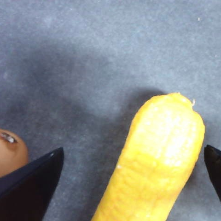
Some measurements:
Measure the sideways offset of the cob near (156, 157) from the jaws. Roughly is fine. Don't use digits. -> Right: one centimetre
Would you say the potato near (2, 154) is less than 4 centimetres from the gripper's fingertips? Write 1 for yes and 0 for no. -> 0
